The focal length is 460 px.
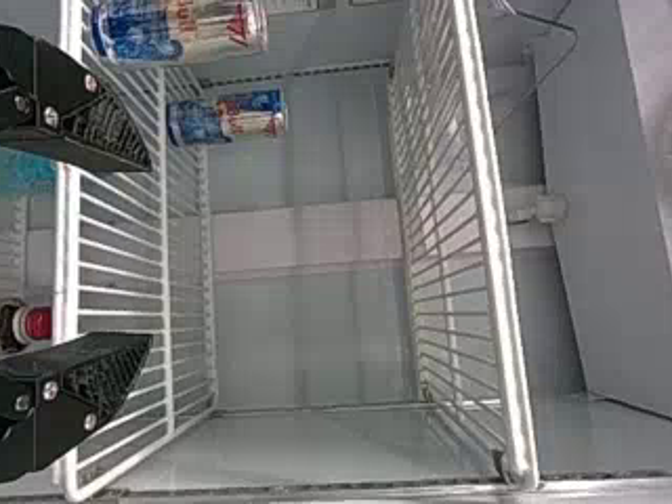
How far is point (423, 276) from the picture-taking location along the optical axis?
0.618 metres

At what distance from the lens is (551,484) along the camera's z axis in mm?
288

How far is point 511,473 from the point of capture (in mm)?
286

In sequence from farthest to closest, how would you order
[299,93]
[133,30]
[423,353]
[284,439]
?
[299,93]
[423,353]
[284,439]
[133,30]

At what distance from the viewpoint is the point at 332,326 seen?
635 millimetres

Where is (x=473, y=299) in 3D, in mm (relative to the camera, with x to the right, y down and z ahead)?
(184, 64, 634)

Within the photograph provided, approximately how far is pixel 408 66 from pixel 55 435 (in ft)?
1.745

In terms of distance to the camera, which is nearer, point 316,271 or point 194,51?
point 194,51

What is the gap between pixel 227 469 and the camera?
1.198ft

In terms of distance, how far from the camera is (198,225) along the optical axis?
635 millimetres

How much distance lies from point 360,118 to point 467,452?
1.524ft

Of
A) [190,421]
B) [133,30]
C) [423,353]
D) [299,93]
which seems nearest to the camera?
[133,30]

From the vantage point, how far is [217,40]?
1.143 feet

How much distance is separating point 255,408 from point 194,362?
103 millimetres

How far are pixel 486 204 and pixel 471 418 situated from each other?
20.4 centimetres

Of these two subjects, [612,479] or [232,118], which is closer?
[612,479]

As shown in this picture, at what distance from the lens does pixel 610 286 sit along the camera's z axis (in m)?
0.521

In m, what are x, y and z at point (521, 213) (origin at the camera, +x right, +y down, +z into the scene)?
(0.238, -0.050, 0.607)

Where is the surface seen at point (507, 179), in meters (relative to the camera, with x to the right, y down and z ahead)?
(0.233, -0.100, 0.644)

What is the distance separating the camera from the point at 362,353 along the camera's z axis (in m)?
0.632

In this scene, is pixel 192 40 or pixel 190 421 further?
pixel 190 421

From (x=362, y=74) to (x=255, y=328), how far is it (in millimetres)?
394

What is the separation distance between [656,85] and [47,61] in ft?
1.689
